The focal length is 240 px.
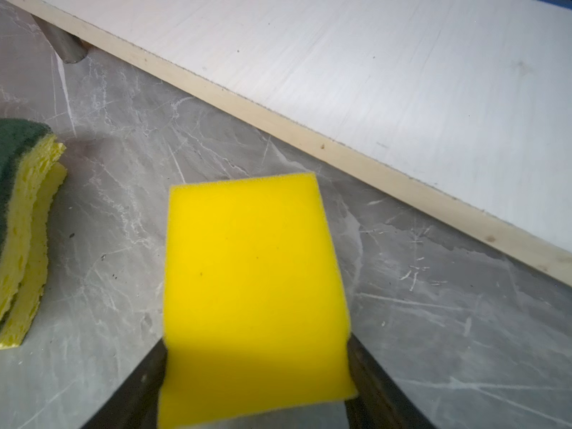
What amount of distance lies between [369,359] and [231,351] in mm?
45

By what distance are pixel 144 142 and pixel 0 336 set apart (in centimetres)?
13.9

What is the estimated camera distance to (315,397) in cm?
8.2

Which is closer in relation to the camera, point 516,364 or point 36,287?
point 36,287

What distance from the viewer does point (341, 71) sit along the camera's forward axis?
13.9 centimetres

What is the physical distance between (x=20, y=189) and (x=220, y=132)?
13.1 cm

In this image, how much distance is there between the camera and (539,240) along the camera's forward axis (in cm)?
10.6

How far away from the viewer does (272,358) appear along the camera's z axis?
85mm

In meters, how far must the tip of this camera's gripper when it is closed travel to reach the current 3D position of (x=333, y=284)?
0.037

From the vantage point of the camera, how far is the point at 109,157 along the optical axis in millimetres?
176

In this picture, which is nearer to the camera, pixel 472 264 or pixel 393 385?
pixel 393 385

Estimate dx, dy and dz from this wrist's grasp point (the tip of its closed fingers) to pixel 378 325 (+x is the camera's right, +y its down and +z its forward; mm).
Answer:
(64, 13, 53)

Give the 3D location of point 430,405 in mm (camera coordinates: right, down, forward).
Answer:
(73, 92, 135)

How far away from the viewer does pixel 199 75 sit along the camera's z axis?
0.421 feet

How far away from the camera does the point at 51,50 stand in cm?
22.1

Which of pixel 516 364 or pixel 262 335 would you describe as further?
pixel 516 364

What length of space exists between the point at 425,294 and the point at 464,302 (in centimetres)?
2.3

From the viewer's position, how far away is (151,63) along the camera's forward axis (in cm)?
14.0

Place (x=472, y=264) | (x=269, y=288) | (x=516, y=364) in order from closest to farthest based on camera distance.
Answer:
(x=269, y=288), (x=516, y=364), (x=472, y=264)

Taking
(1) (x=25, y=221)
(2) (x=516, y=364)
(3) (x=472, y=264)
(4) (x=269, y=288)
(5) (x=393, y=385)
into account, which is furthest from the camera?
(3) (x=472, y=264)

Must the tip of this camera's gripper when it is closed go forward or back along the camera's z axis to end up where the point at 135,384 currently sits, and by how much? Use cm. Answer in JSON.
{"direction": "back", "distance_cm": 2.9}

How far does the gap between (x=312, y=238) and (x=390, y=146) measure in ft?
0.186

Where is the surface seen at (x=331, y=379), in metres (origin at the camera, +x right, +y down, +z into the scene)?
(0.015, 0.052, 0.084)

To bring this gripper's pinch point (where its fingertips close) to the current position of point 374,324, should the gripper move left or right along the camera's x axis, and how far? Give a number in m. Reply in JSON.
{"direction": "right", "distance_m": 0.062}

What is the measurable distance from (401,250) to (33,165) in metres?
0.234

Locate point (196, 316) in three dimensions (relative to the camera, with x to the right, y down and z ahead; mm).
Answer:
(-33, 35, 86)

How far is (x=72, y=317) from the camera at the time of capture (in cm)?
12.9
